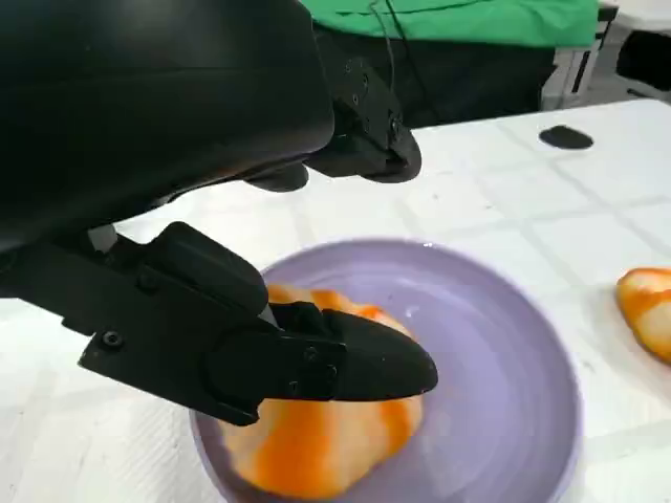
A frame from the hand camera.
Between the plate at (503,347) and point (320,485), the nearer to the camera turns out to be point (320,485).
Point (582,259) sits 32.2 centimetres from the camera.
From the look of it, point (542,158) is 45.6 centimetres from the camera.
The camera sees point (216,459) at a depth of 18.1 centimetres.
The photo places point (431,38) at a depth of 62.3 centimetres.
A straight line from the plate at (503,347) to point (49,439) would be 26.1 centimetres long.
Point (547,416) has a depth from the camera of 20.8 centimetres.
